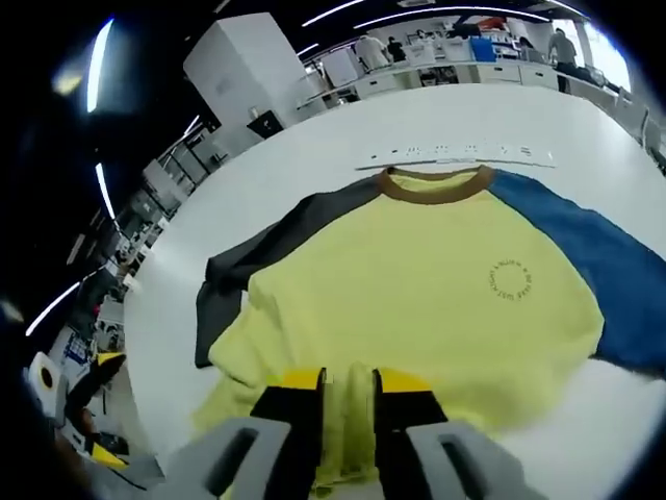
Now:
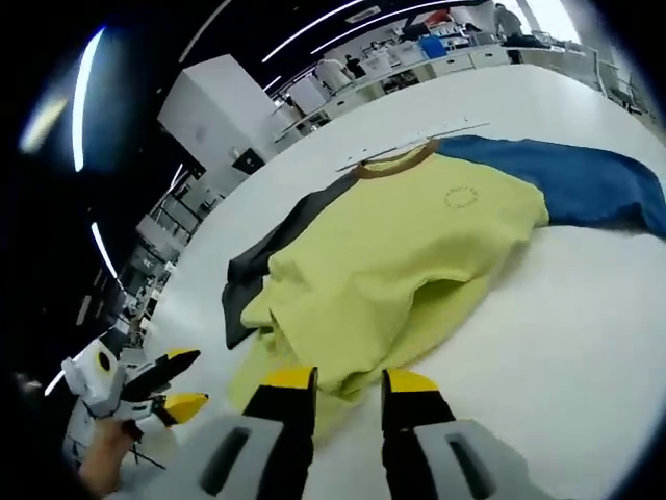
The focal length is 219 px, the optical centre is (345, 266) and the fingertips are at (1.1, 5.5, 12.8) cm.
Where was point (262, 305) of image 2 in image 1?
[234, 341]
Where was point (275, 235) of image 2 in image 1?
[265, 239]
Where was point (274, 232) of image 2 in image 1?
[265, 234]
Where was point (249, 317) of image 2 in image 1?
[216, 356]
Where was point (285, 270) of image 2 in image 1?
[265, 302]
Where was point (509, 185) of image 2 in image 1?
[568, 280]
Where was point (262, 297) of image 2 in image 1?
[236, 328]
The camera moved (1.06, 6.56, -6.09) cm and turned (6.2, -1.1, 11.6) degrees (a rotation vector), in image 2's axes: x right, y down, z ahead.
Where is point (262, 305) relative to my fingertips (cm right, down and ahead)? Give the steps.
Same point in image 1: (234, 341)
Lens distortion: too large to triangulate
Estimated depth ≈ 23.6 cm
Right of the camera ≈ -9.4 cm
Down from the camera ≈ 4.5 cm
Offset = (right, down, depth) − fingertips = (-9.4, 4.5, 23.6) − (1.1, 5.5, 12.8) = (-10.5, -1.0, 10.8) cm
Between the fingers? no
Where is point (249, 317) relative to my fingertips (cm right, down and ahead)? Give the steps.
Same point in image 1: (216, 356)
Lens distortion: too large to triangulate
Estimated depth ≈ 22.3 cm
Right of the camera ≈ -10.7 cm
Down from the camera ≈ 5.6 cm
Offset = (right, down, depth) − fingertips = (-10.7, 5.6, 22.3) − (1.1, 5.5, 12.8) = (-11.8, 0.1, 9.5) cm
Between the fingers? no
